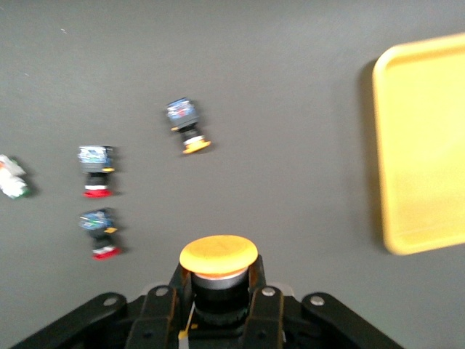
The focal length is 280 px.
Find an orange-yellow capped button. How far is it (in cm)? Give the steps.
Location: (218, 256)
Edges: (179, 256), (257, 256)
Apparent span = 257 - 179 = 78 px
Physical span ≈ 4.0 cm
Depth = focal length * physical span / apparent span = 280 * 4.0 / 78 = 14.4 cm
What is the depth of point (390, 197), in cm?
45.3
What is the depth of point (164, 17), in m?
0.41
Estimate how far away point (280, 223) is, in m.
0.47
